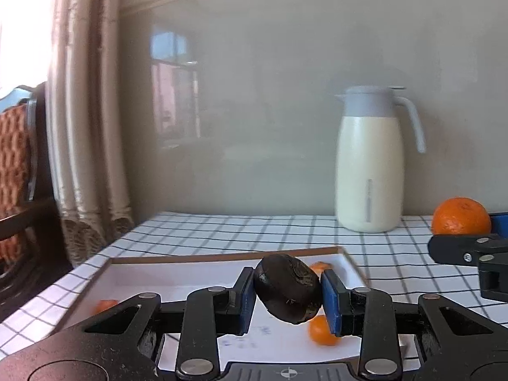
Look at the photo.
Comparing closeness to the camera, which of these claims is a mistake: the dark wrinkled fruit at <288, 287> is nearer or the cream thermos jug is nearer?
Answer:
the cream thermos jug is nearer
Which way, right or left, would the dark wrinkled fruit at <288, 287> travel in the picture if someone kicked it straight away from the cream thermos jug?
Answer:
left
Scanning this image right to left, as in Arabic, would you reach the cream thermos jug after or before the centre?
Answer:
before
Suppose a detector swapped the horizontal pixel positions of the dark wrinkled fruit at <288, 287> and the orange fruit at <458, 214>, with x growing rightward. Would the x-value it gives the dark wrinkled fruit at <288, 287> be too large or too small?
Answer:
too large
